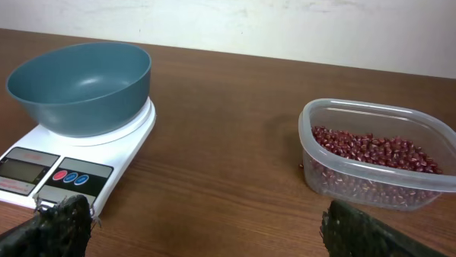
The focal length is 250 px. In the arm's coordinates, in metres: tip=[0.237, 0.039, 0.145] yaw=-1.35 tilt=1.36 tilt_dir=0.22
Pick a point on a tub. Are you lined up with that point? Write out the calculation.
Tub: pixel (349, 182)
Where the gripper would land if lowered vertically: below the picture
Gap right in the picture ≈ 0.142 m
Gap up in the picture ≈ 0.108 m
Picture right, in the arm's axes = (cos(yaw), sin(yaw)) = (cos(-1.35), sin(-1.35)) = (0.219, -0.976)
Picture up, in the arm's axes = (-sin(yaw), cos(yaw)) = (0.976, 0.219)
Move = gap right × picture right + gap up × picture up = 0.142 × (0.219, -0.976) + 0.108 × (0.976, 0.219) = (0.137, -0.115) m
New position = tip + move = (0.237, 0.039) + (0.137, -0.115) = (0.374, -0.076) m
Distance to move = √(0.137² + (-0.115)²) = 0.179 m
Lined up (within 0.02 m)? 0.179 ≥ 0.02, so no
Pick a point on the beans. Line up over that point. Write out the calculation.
Beans: pixel (371, 154)
Where the gripper would land if lowered vertically: below the picture
Gap right in the picture ≈ 0.186 m
Gap up in the picture ≈ 0.149 m
Picture right, in the arm's axes = (cos(yaw), sin(yaw)) = (cos(-1.35), sin(-1.35)) = (0.219, -0.976)
Picture up, in the arm's axes = (-sin(yaw), cos(yaw)) = (0.976, 0.219)
Move = gap right × picture right + gap up × picture up = 0.186 × (0.219, -0.976) + 0.149 × (0.976, 0.219) = (0.186, -0.149) m
New position = tip + move = (0.237, 0.039) + (0.186, -0.149) = (0.423, -0.110) m
Distance to move = √(0.186² + (-0.149)²) = 0.238 m
Lined up already (within 0.02 m)? 0.238 ≥ 0.02, so no
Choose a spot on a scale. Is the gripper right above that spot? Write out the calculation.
Scale: pixel (45, 172)
Where the gripper would land if lowered vertically: below the picture
Gap right in the picture ≈ -0.191 m
Gap up in the picture ≈ 0.134 m
Picture right, in the arm's axes = (cos(yaw), sin(yaw)) = (cos(-1.35), sin(-1.35)) = (0.219, -0.976)
Picture up, in the arm's axes = (-sin(yaw), cos(yaw)) = (0.976, 0.219)
Move = gap right × picture right + gap up × picture up = -0.191 × (0.219, -0.976) + 0.134 × (0.976, 0.219) = (0.089, 0.216) m
New position = tip + move = (0.237, 0.039) + (0.089, 0.216) = (0.326, 0.255) m
Distance to move = √(0.089² + 0.216²) = 0.234 m
Lined up (within 0.02 m)? 0.234 ≥ 0.02, so no
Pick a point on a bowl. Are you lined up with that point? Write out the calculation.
Bowl: pixel (83, 85)
Where the gripper would land if lowered vertically: below the picture
Gap right in the picture ≈ -0.198 m
Gap up in the picture ≈ 0.281 m
Picture right, in the arm's axes = (cos(yaw), sin(yaw)) = (cos(-1.35), sin(-1.35)) = (0.219, -0.976)
Picture up, in the arm's axes = (-sin(yaw), cos(yaw)) = (0.976, 0.219)
Move = gap right × picture right + gap up × picture up = -0.198 × (0.219, -0.976) + 0.281 × (0.976, 0.219) = (0.231, 0.255) m
New position = tip + move = (0.237, 0.039) + (0.231, 0.255) = (0.468, 0.294) m
Distance to move = √(0.231² + 0.255²) = 0.344 m
Lined up (within 0.02 m)? 0.344 ≥ 0.02, so no
